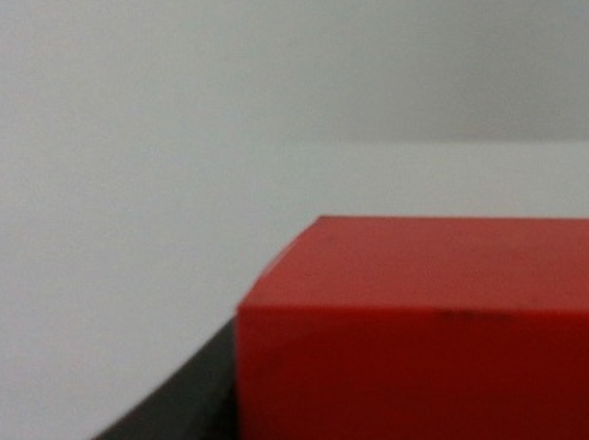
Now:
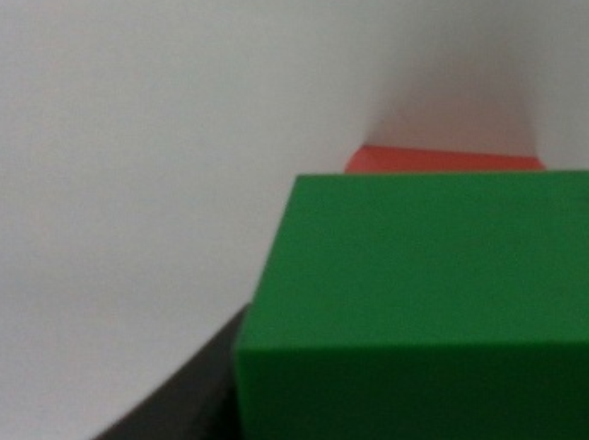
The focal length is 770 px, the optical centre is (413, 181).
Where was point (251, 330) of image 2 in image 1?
on the gripper
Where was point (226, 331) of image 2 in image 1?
on the gripper
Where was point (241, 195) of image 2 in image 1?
hidden
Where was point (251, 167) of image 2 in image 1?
hidden
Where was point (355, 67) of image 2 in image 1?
hidden
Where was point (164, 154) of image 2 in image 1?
hidden
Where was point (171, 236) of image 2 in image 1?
hidden
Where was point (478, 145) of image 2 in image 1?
hidden
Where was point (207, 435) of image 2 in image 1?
on the gripper
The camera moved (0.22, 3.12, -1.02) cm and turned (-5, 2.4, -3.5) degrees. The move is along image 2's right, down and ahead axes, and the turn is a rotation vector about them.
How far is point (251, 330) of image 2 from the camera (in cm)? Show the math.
Match in image 1: it moves with the camera, so can't triangulate
Depth by eye: about 8.9 cm
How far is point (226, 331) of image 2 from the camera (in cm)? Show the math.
Match in image 1: it moves with the camera, so can't triangulate
Depth by eye: about 11.1 cm
